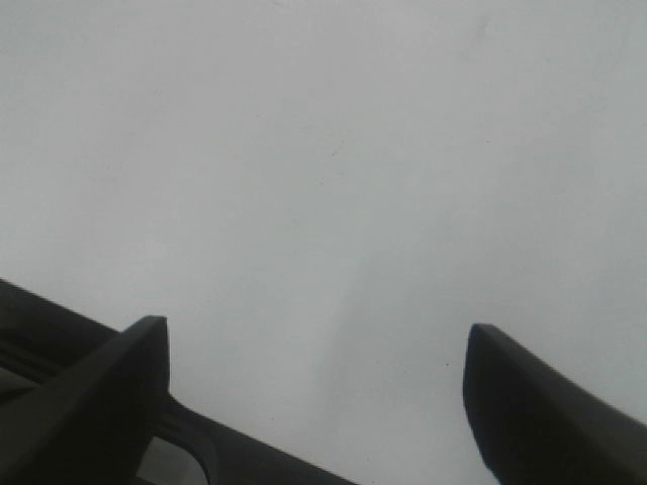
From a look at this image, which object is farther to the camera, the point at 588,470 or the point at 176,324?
the point at 176,324

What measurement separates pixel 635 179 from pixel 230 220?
289 millimetres

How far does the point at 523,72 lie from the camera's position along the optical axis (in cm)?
37.5

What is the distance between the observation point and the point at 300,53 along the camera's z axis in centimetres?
36.4

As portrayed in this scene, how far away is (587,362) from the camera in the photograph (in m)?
0.336

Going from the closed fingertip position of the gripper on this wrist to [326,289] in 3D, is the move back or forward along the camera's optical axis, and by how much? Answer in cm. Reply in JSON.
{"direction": "forward", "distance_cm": 21.2}

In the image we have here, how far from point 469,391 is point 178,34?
0.325 m

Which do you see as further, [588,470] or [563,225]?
[563,225]

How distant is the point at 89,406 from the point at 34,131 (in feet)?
1.055

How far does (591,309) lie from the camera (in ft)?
1.131

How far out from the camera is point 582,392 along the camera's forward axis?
0.092m

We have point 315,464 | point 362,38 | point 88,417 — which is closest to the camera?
point 88,417

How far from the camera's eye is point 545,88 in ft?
1.229

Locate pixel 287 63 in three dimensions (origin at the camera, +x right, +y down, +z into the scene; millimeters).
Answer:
(-26, -115, 362)

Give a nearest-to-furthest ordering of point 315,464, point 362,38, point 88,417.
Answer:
point 88,417 → point 315,464 → point 362,38

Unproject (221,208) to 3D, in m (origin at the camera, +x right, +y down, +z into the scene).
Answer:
(-0.068, -0.010, 0.339)

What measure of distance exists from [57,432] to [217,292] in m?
0.262

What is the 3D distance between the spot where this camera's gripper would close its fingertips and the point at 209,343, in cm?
21.7

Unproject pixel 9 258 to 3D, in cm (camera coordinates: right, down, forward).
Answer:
(-20.1, 2.2, 32.6)

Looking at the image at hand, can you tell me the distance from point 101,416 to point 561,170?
0.356 m

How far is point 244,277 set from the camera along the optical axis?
1.084 ft

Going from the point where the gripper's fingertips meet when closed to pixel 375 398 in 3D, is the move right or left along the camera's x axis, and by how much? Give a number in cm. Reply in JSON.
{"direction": "right", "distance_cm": 3.2}

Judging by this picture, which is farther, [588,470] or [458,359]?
[458,359]

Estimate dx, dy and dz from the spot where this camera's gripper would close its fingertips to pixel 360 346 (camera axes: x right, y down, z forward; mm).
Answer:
(23, 48, 206)

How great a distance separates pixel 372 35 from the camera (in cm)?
37.1

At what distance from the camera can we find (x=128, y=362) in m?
0.091

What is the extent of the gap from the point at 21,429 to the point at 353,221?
0.283 metres
